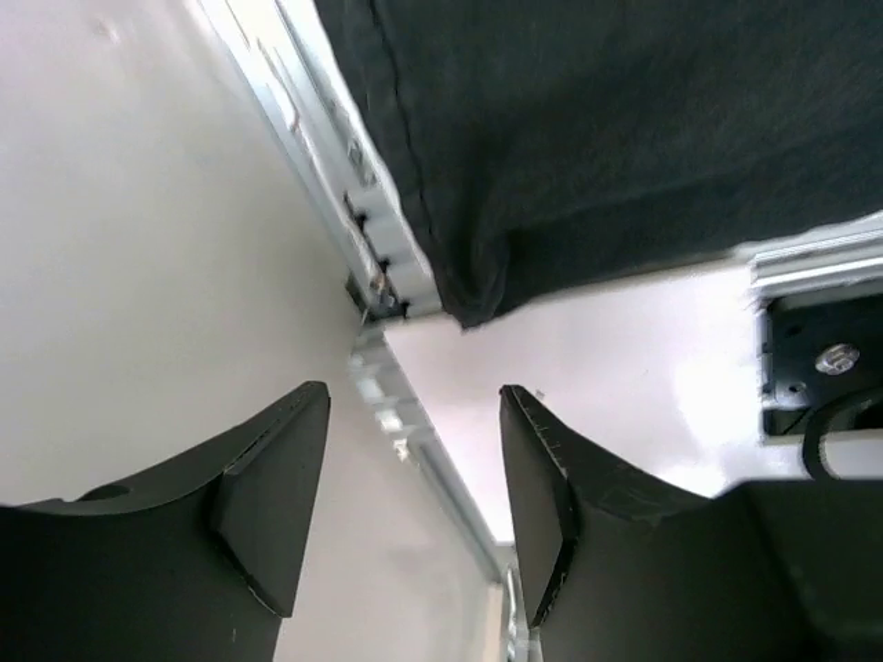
To be in line with the cloth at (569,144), the fingertips should slide 61 mm to the right.
